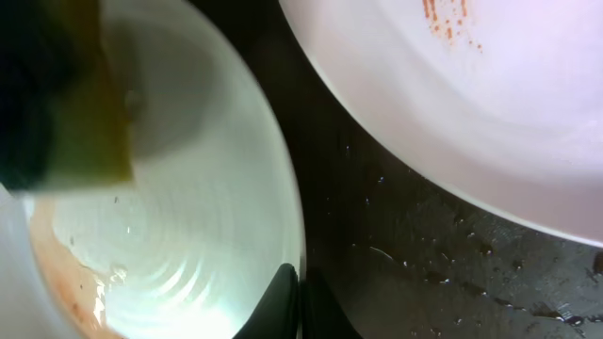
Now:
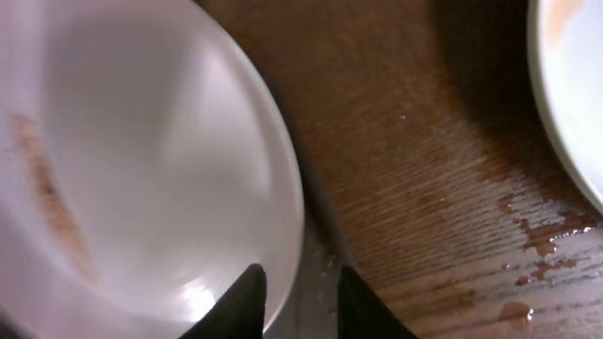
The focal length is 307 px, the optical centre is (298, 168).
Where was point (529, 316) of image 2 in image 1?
out of view
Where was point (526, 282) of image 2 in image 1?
out of view
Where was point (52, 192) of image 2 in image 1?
out of view
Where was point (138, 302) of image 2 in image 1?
[472, 109]
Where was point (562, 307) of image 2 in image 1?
out of view
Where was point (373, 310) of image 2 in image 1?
on the gripper
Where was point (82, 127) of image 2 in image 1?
out of view
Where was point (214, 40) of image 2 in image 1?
out of view
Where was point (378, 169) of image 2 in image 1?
out of view
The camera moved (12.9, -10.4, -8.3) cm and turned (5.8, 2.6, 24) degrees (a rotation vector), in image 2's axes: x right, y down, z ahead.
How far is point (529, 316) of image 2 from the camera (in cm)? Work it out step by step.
Same point in image 1: out of view, so can't triangulate
Estimated depth ≈ 12.7 cm
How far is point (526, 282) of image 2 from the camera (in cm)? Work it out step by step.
Same point in image 1: out of view, so can't triangulate
Estimated depth ≈ 12.6 cm
